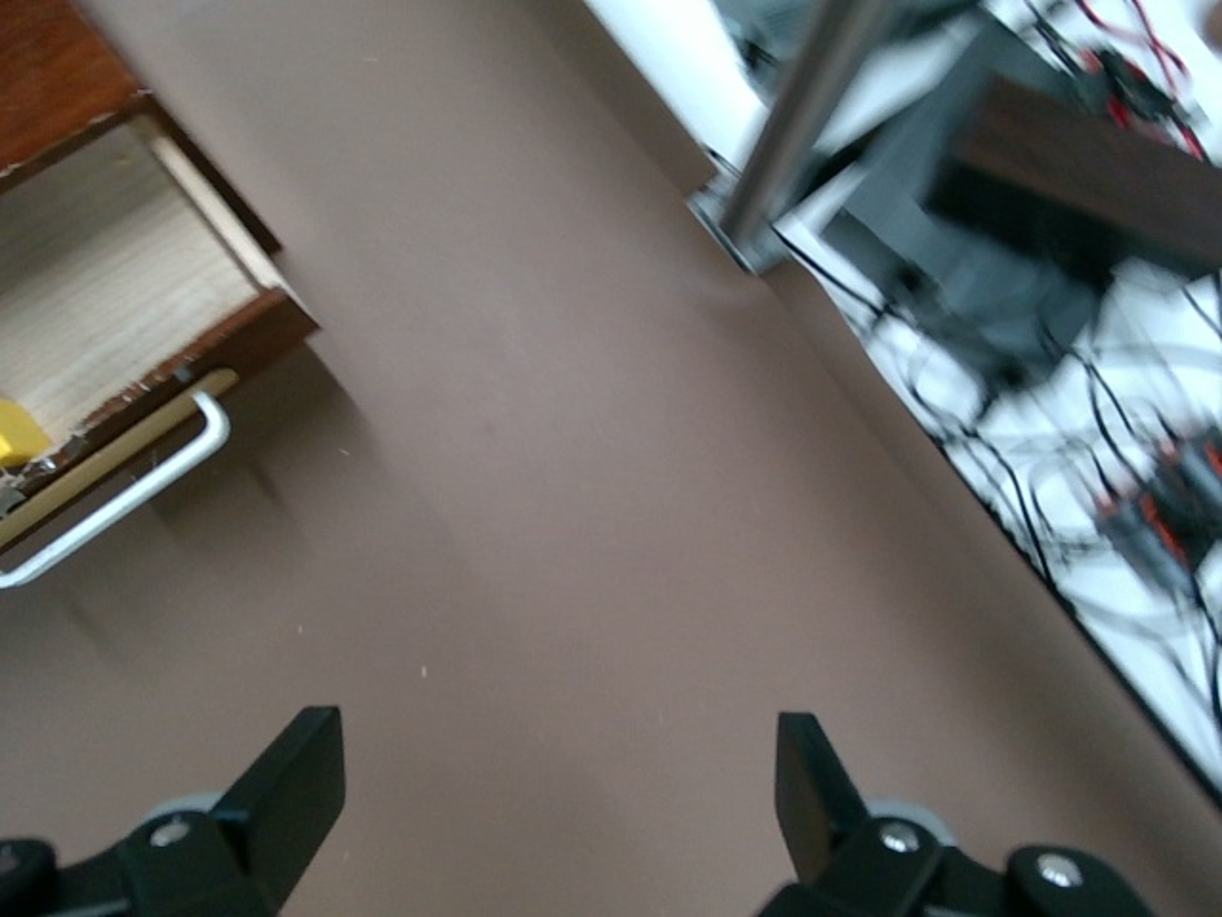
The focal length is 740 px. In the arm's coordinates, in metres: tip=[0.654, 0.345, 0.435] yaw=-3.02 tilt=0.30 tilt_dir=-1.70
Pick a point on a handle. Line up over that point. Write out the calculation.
Handle: at (117, 499)
Where the gripper would land: (558, 630)
Error right in the image ≈ -0.277 m
Error up in the image ≈ 0.090 m
Image right, in the arm's axes = (cos(yaw), sin(yaw)) = (cos(-3.02), sin(-3.02)) = (-0.993, -0.121)
Image up, in the arm's axes = (-sin(yaw), cos(yaw)) = (0.121, -0.993)
Move = error right × image right + error up × image up = -0.277 × (-0.993, -0.121) + 0.090 × (0.121, -0.993) = (0.286, -0.056) m
New position = tip + move = (0.654, 0.345) + (0.286, -0.056) = (0.940, 0.289) m
Length of the move = √(0.286² + (-0.056)²) = 0.291 m
Lined up before the move (within 0.02 m)? 0.291 ≥ 0.02, so no
